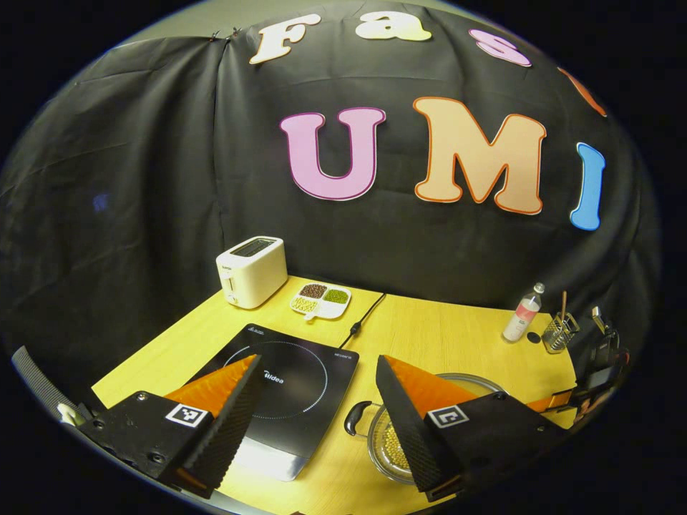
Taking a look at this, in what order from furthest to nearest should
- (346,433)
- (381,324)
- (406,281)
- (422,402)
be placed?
(406,281) → (381,324) → (346,433) → (422,402)

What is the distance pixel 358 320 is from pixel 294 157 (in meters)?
0.534

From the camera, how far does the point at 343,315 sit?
581 mm

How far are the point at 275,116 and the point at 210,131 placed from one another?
278 millimetres

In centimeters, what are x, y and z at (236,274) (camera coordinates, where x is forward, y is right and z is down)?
(52.3, -26.5, 4.7)

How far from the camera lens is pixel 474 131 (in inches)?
15.65

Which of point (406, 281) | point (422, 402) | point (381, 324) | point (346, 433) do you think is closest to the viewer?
point (422, 402)

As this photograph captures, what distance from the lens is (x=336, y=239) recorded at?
0.650 metres

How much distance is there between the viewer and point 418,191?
0.515 m

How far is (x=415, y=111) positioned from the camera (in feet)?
1.406

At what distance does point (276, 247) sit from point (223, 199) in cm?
30.5

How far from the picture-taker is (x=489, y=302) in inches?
22.89

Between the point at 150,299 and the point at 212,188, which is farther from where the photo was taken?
the point at 212,188

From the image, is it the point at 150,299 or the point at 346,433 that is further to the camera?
the point at 150,299

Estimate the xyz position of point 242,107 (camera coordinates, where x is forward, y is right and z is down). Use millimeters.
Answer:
(550, -315, -573)

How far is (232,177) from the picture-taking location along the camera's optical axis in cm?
66.1

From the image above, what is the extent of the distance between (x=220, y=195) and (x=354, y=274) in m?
0.557

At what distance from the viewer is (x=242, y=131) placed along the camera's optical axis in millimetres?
587

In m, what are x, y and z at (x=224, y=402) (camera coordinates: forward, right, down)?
(0.078, -0.055, 0.079)

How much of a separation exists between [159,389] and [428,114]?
91.5cm

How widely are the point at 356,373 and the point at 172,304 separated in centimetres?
68.3

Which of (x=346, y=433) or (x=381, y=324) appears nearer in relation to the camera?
(x=346, y=433)

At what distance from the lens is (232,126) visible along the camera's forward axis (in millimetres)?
587
